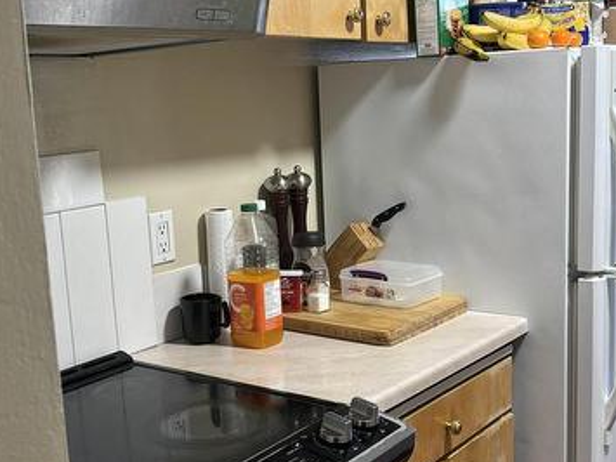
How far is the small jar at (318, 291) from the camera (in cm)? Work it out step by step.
Edge pixels: (318, 270), (318, 313)
Physical span ≈ 9.8 cm
Span in the image = 313 - 270 = 43 px
Focal length ≈ 880 px
Depth = focal length × physical span / span in the image = 880 × 9.8 / 43 = 200.6 cm
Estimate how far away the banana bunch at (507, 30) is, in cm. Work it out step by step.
Edge pixels: (462, 29), (551, 32)
Physical span ≈ 19.7 cm
Span in the image = √((551 - 462)² + (32 - 29)²) = 89 px
Depth = focal length × physical span / span in the image = 880 × 19.7 / 89 = 194.8 cm
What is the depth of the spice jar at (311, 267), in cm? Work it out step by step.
Edge pixels: (306, 231), (317, 313)
Physical span ≈ 19.0 cm
Span in the image = √((317 - 306)² + (313 - 231)²) = 83 px
Depth = focal length × physical span / span in the image = 880 × 19.0 / 83 = 201.4 cm
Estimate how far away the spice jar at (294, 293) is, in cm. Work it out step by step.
Edge pixels: (292, 269), (294, 312)
Physical span ≈ 9.8 cm
Span in the image = √((294 - 292)² + (312 - 269)²) = 43 px
Depth = focal length × physical span / span in the image = 880 × 9.8 / 43 = 200.6 cm
